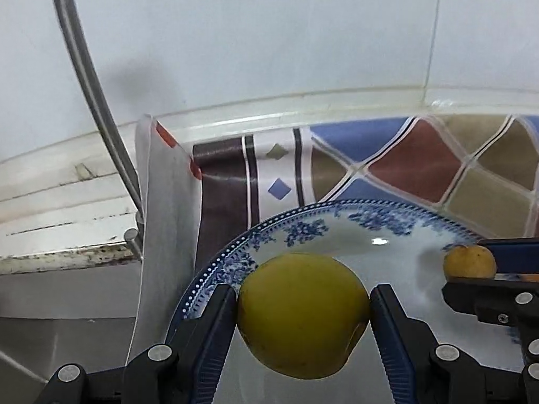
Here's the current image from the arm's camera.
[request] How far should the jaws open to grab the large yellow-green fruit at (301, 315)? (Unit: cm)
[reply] 4.5cm
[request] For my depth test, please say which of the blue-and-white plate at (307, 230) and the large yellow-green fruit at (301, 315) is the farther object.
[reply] the blue-and-white plate
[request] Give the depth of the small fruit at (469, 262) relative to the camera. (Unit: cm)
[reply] 15.0cm
